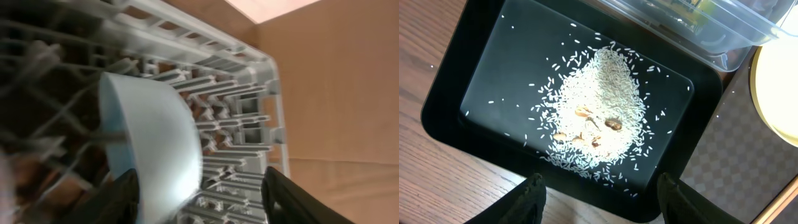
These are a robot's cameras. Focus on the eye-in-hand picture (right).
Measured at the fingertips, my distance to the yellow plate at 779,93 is 29 cm.
